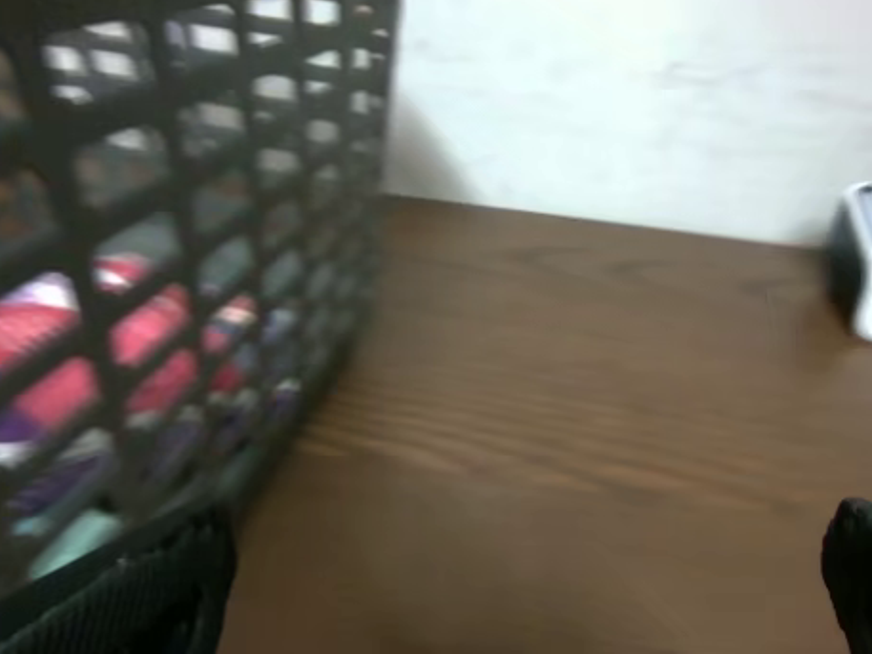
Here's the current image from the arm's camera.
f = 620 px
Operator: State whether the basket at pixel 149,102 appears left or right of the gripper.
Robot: Left!
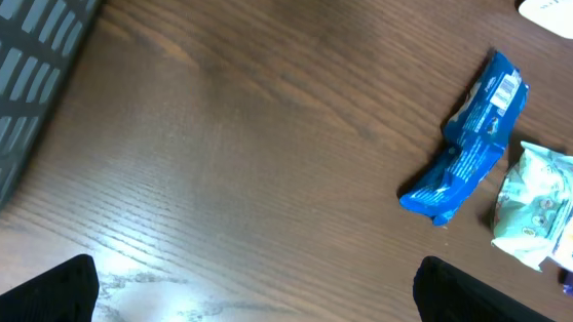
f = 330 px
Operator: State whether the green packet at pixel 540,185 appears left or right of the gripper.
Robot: Right!
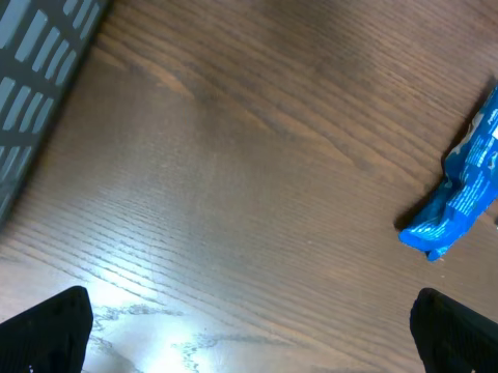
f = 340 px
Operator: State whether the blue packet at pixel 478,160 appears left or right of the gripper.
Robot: Right!
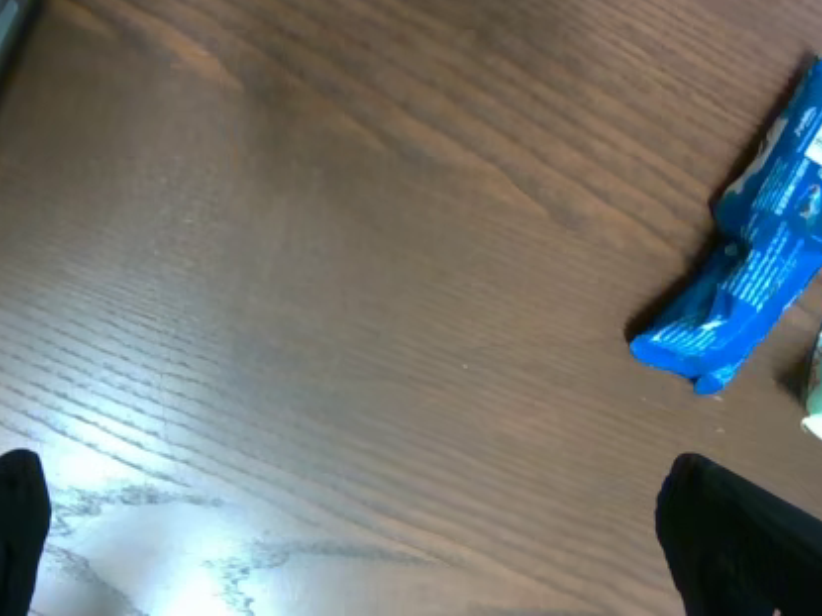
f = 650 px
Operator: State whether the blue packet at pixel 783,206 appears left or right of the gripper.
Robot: Right!
